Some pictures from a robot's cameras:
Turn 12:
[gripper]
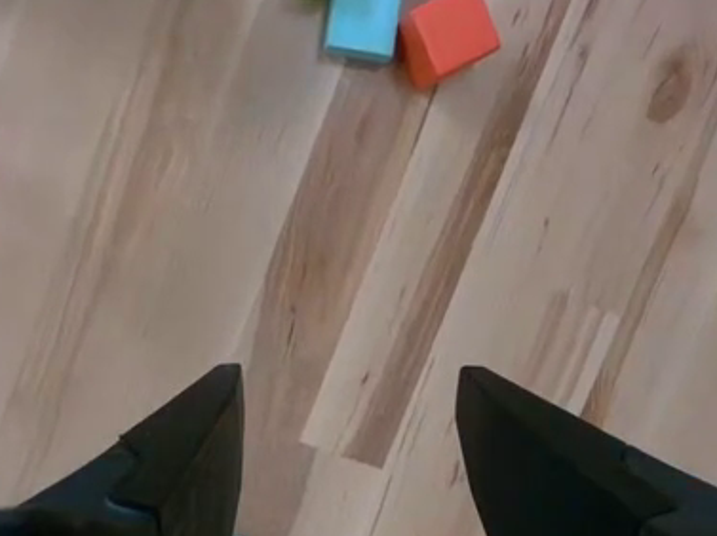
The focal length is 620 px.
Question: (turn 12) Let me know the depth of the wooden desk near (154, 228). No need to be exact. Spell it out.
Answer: two hundred seventy-five millimetres

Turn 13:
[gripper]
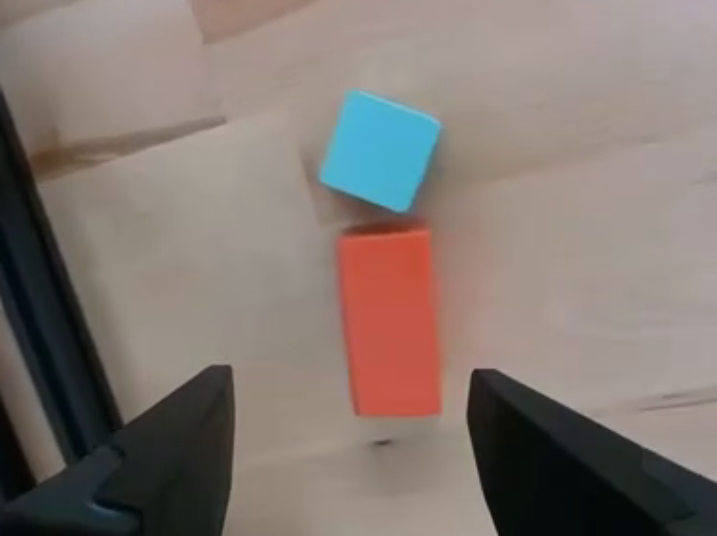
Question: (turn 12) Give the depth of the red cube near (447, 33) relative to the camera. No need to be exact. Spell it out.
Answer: two hundred fifty-two millimetres

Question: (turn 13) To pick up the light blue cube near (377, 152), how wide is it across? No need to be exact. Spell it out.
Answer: thirty-one millimetres

